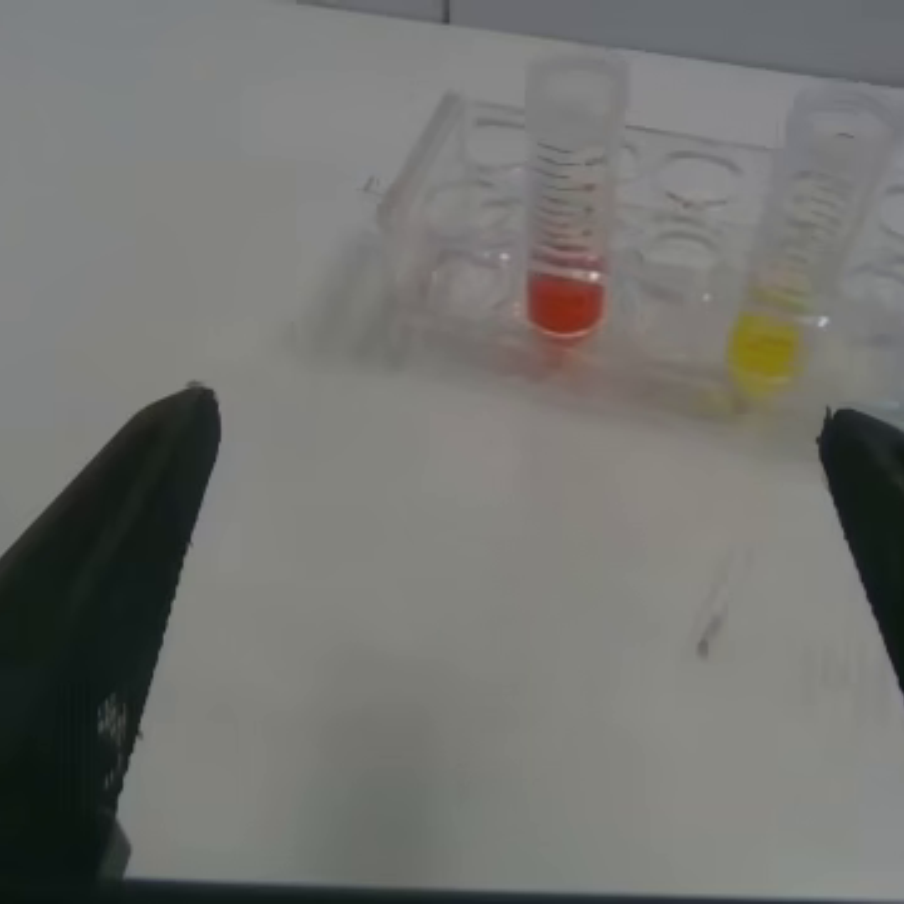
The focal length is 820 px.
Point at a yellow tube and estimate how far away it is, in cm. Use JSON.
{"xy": [797, 252], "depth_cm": 25.5}
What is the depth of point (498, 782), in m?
0.242
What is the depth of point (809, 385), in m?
0.299
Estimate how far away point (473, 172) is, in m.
0.408
